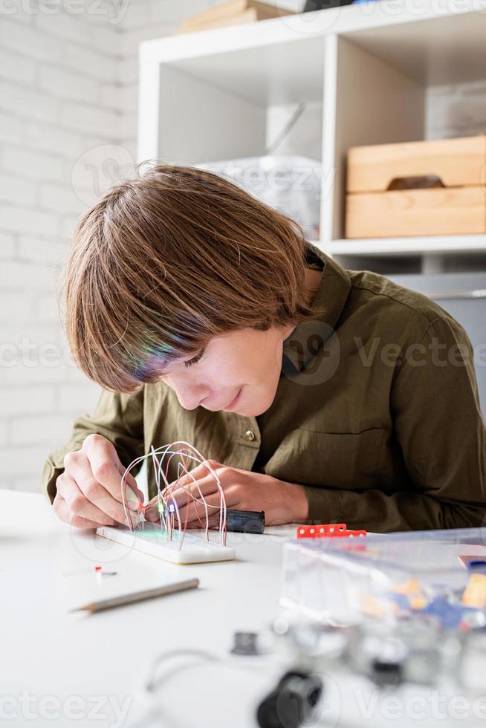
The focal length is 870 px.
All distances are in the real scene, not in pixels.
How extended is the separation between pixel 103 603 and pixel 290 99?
5.97 feet

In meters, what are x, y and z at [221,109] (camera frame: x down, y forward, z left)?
(-0.64, 2.17, 0.05)

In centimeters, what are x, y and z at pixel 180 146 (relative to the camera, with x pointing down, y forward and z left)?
(-52, 207, 15)

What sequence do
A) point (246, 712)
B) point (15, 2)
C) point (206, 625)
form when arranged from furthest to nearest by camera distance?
point (15, 2), point (206, 625), point (246, 712)

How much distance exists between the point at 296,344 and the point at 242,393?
0.17 metres

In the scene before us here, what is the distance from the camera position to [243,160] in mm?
1928

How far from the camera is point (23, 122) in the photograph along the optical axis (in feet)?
8.12

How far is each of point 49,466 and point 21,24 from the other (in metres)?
1.70

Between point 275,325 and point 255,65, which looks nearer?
point 275,325

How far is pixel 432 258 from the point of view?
1927mm

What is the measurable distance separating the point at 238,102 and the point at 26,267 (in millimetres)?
770

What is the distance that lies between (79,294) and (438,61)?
4.19 ft

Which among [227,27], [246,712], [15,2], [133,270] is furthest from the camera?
[15,2]

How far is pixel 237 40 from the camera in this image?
1.92 metres

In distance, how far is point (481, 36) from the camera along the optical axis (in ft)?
5.62

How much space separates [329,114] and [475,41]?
0.32 metres

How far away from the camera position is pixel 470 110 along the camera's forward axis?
204cm

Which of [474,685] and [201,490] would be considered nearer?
[474,685]

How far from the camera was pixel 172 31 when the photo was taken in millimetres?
2555

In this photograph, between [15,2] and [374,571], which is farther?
[15,2]

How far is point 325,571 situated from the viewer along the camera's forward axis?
57cm

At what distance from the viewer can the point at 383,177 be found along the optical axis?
175 centimetres

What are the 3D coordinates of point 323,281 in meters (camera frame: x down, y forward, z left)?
(-0.11, 1.17, -0.11)
